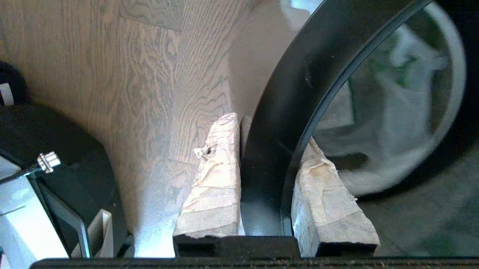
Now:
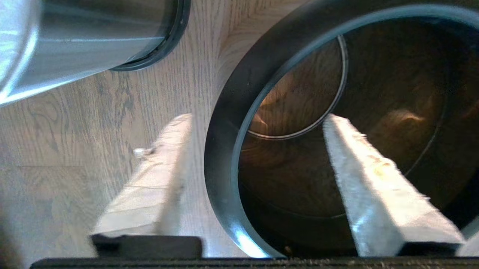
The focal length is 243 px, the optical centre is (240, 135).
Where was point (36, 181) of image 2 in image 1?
[173, 174]
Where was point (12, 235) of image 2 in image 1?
[138, 206]
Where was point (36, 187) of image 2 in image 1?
[171, 178]
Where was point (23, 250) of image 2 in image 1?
[139, 219]
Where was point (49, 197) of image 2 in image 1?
[177, 187]
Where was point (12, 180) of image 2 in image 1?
[157, 169]
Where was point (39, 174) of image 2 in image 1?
[177, 170]
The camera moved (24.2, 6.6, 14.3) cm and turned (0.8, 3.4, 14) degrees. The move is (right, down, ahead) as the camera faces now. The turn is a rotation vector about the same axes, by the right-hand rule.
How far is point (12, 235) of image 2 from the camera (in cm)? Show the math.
Same point in image 1: (138, 206)
Lens distortion: small
Corrected for the turn = (138, 206) rotated by (-0.8, -3.4, -14) degrees = (142, 237)
Parallax in x = 142 - 12 = 130 px
Pixels from centre = 142 - 240 = -98 px
Depth = (focal length · move right - pixels from centre · move ahead) / parallax = (243 · 24.2 - (-98) · 14.3) / 130 = (5880.6 - (-1401.4)) / 130 = 7282 / 130 = 56.0 cm
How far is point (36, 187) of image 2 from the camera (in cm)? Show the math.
Same point in image 1: (171, 178)
Lens distortion: small
Corrected for the turn = (171, 178) rotated by (-0.8, -3.4, -14) degrees = (168, 200)
Parallax in x = 168 - 36 = 132 px
Pixels from centre = 168 - 240 = -72 px
Depth = (focal length · move right - pixels from centre · move ahead) / parallax = (243 · 24.2 - (-72) · 14.3) / 132 = (5880.6 - (-1029.6)) / 132 = 6910.2 / 132 = 52.4 cm
